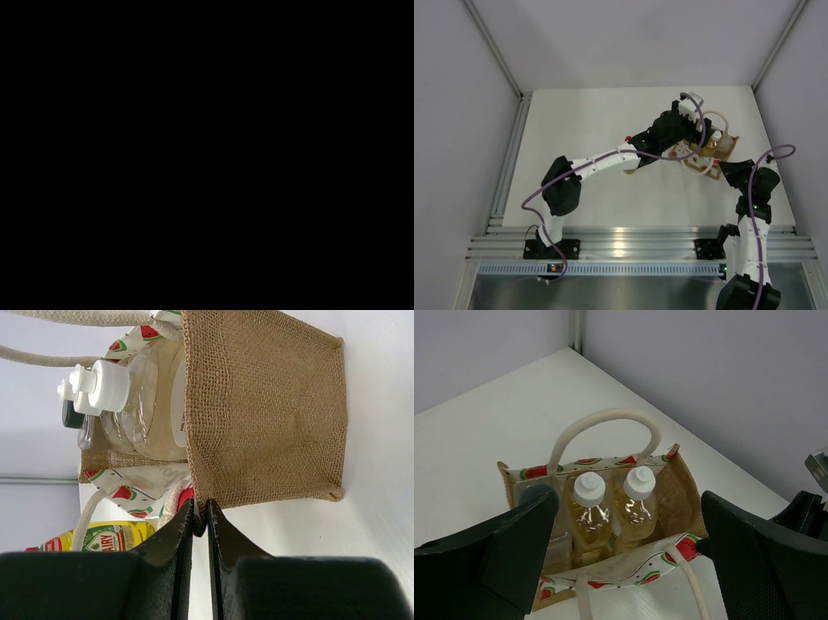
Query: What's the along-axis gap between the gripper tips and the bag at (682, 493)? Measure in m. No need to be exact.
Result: 0.10 m.
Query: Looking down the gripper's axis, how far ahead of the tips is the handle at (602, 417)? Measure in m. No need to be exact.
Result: 0.07 m.
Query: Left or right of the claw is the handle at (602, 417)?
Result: Left.
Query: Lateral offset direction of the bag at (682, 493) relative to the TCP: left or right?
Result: Right.
